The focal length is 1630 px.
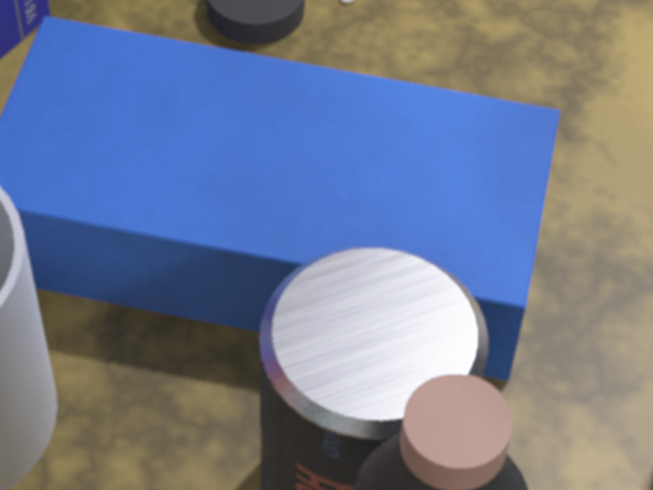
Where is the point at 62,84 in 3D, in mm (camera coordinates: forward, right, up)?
(659, -106, 64)

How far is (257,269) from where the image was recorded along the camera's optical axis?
619 mm

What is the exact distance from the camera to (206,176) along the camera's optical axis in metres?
0.634

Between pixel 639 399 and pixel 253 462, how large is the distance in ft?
0.505

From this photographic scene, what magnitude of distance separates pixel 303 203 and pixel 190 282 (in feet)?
0.178

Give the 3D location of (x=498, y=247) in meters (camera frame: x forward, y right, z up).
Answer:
(0.617, 0.065, -0.001)

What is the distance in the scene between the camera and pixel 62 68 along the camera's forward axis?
66.5cm

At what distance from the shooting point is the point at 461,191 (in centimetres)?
63.3

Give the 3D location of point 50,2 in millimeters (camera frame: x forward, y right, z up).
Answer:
(759, -127, 112)

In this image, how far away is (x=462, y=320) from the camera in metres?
0.528

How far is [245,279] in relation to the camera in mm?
626

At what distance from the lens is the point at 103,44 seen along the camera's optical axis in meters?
0.673

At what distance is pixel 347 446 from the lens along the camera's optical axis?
0.512m

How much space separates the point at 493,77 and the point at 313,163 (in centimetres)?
13.6

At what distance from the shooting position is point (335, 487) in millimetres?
536
